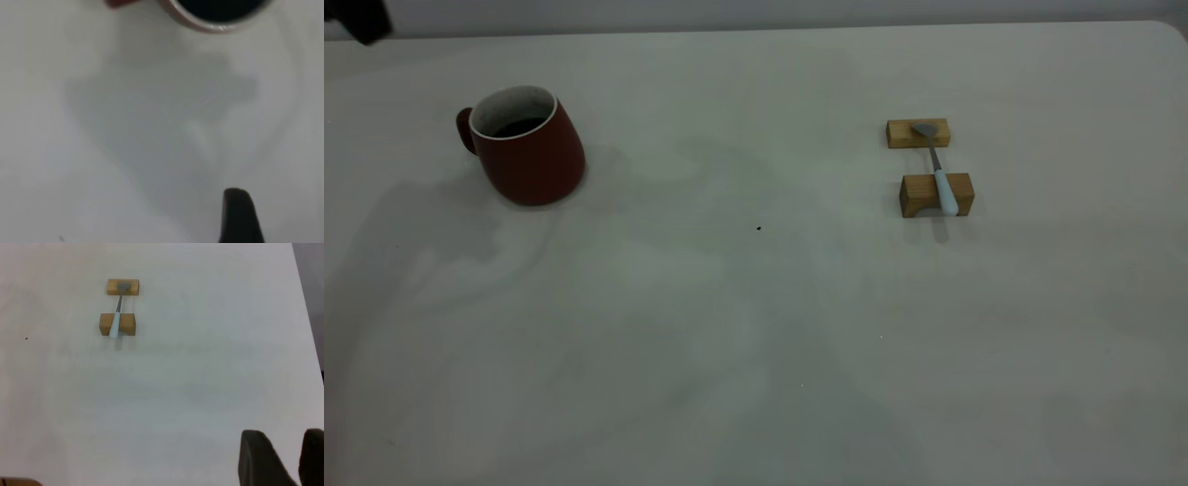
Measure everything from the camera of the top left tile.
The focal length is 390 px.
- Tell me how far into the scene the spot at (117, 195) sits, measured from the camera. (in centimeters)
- 38.3cm
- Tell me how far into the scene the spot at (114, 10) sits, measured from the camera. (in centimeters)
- 33.4cm
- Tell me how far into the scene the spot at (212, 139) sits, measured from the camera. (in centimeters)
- 36.4cm
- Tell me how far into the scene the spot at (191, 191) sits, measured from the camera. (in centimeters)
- 38.0cm
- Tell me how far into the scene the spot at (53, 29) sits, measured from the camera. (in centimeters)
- 34.0cm
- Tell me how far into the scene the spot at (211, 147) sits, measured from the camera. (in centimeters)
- 36.6cm
